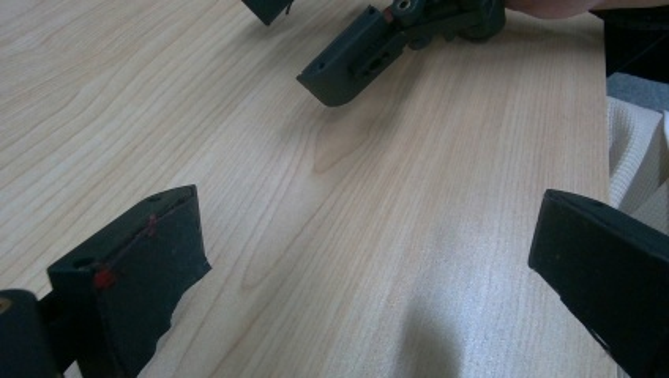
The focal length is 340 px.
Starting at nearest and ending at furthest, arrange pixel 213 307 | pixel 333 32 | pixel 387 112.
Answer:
1. pixel 213 307
2. pixel 387 112
3. pixel 333 32

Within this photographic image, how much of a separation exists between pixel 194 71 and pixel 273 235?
0.112m

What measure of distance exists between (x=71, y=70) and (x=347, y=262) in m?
0.179

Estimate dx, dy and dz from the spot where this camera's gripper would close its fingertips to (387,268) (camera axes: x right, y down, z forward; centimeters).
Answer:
(1.0, 2.3, 1.6)

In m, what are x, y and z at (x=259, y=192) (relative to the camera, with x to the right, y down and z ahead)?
(-0.031, 0.002, 0.144)

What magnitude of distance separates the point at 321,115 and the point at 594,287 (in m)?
0.132

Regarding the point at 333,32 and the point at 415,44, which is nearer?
the point at 415,44

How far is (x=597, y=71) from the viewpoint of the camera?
0.213 meters

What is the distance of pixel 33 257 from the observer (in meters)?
0.121

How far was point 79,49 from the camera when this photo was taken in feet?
0.628

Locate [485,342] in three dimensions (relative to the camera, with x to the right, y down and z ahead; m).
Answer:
(0.052, 0.052, 0.115)

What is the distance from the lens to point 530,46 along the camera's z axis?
0.226 m

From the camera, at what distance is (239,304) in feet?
0.383

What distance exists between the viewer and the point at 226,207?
0.139 meters

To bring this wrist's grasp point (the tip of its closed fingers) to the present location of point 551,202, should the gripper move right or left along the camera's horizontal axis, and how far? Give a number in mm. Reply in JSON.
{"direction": "right", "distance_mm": 43}

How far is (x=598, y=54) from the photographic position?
0.225 metres

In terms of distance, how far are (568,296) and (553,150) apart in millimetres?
116

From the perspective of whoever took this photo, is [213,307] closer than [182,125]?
Yes

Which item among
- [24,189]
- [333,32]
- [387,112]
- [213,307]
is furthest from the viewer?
[333,32]

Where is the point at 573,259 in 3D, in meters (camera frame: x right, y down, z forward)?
(0.055, 0.016, 0.077)

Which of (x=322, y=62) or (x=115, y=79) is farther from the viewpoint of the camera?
(x=115, y=79)

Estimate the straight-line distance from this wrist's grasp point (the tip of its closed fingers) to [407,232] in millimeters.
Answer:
34

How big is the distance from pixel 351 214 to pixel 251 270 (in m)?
0.045

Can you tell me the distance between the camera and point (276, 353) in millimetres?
109

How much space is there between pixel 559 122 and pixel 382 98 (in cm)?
9.7

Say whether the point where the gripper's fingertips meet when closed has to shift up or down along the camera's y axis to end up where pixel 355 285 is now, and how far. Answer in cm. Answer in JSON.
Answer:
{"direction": "down", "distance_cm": 2.9}

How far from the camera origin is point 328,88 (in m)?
0.139
